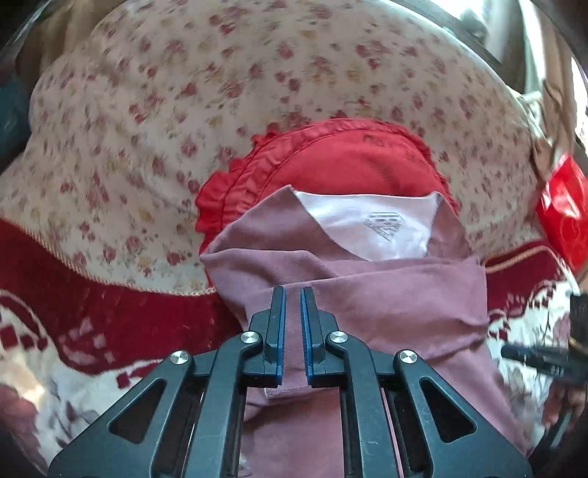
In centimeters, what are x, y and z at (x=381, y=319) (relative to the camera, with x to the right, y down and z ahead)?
(8.3, 7.2, 18.9)

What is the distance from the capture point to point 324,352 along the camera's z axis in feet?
0.241

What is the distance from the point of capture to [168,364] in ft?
0.193

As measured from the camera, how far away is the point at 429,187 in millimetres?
263

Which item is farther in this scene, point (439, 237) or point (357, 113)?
point (357, 113)

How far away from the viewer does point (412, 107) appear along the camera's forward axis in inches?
12.79

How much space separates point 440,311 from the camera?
0.207m

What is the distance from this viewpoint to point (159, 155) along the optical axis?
286 mm

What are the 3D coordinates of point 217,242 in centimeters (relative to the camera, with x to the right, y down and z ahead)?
(-7.2, 0.0, 21.6)

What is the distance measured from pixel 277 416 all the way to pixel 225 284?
12.0 cm

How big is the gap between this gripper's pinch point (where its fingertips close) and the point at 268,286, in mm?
54

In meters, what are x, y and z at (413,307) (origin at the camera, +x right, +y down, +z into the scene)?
(0.124, 0.067, 0.200)

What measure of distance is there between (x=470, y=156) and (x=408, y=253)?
15.52 inches

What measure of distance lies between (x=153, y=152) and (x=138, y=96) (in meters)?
0.124

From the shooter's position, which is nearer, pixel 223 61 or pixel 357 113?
pixel 223 61

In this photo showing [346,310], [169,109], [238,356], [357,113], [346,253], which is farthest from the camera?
[357,113]

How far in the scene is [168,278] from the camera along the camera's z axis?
291 millimetres

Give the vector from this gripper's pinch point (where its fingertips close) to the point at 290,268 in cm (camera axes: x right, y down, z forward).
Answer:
(0.0, -1.3, 5.9)

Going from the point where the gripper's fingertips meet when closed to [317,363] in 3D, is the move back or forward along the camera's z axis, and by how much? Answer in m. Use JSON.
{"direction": "back", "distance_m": 0.061}

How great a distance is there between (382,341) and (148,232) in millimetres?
363

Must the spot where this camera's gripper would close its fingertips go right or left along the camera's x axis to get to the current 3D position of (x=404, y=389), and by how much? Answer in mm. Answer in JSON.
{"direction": "right", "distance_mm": 33}

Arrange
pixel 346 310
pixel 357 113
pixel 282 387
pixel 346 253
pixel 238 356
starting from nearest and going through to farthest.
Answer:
1. pixel 238 356
2. pixel 282 387
3. pixel 346 310
4. pixel 346 253
5. pixel 357 113

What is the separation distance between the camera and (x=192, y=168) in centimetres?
29.9

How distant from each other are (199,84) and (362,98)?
0.269m

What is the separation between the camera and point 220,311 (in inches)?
8.96

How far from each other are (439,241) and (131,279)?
44.2 cm

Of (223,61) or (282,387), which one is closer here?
(282,387)
